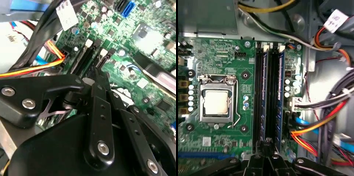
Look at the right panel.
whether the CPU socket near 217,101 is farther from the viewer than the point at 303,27 no
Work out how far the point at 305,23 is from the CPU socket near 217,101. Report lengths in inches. 7 inches
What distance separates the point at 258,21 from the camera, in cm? 19 centimetres
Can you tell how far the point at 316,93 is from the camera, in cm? 23 centimetres
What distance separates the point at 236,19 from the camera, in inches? 6 inches
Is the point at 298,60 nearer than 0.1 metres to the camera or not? no
